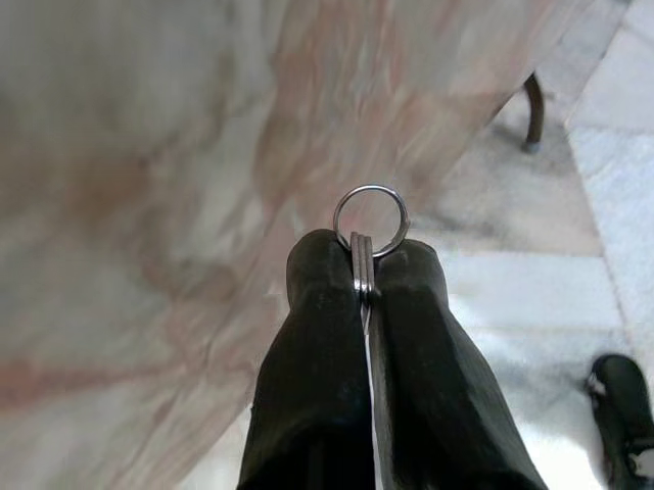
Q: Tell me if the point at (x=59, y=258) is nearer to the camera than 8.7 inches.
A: Yep.
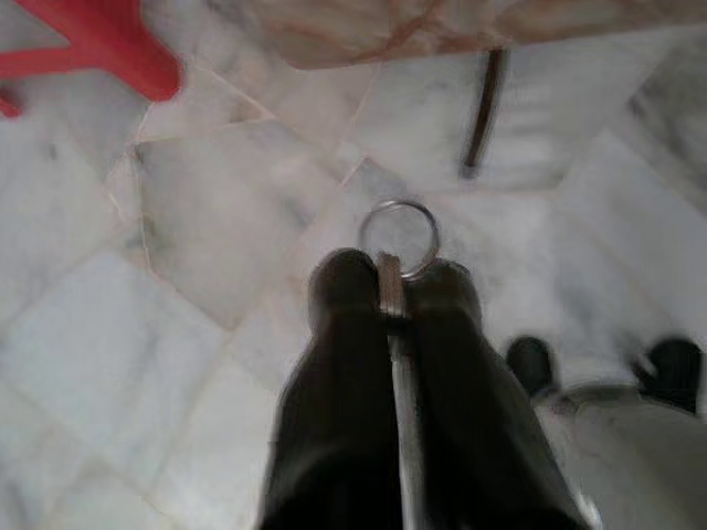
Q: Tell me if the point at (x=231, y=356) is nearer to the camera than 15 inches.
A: Nope.
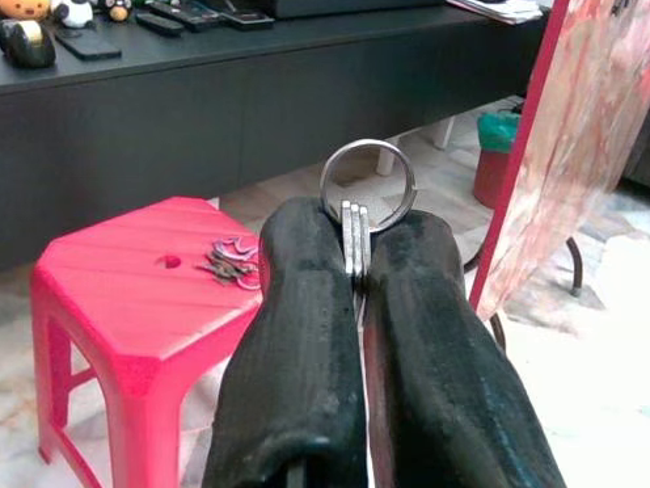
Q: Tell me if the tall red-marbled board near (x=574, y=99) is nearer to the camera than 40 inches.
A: Yep.
